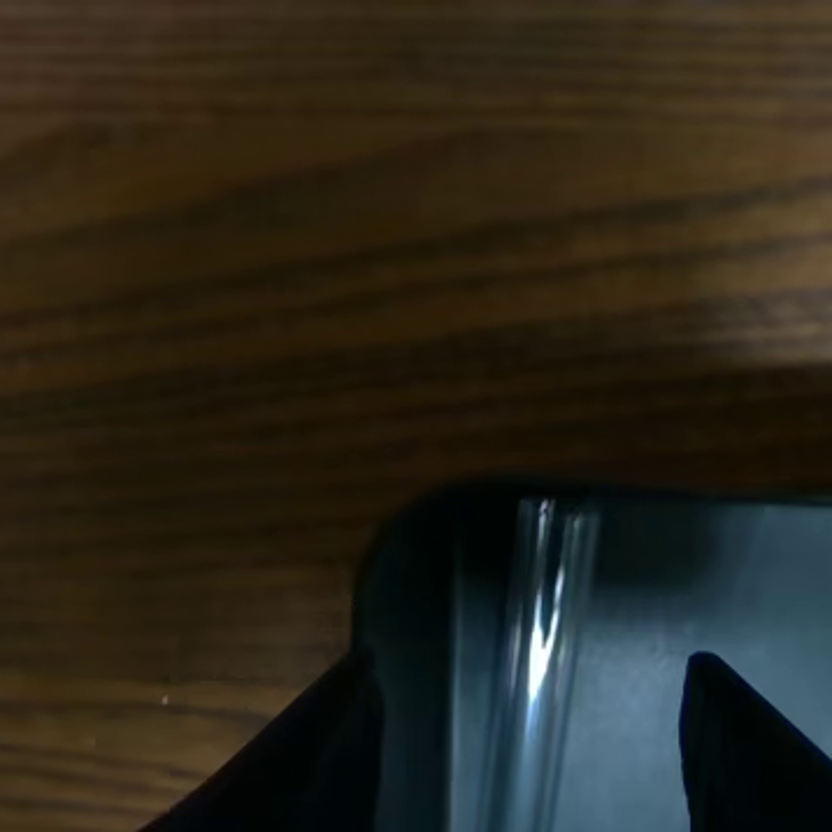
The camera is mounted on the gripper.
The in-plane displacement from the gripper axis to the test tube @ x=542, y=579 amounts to 0.2 centimetres to the right and 2.6 centimetres down.
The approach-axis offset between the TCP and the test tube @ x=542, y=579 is 5.8 centimetres.
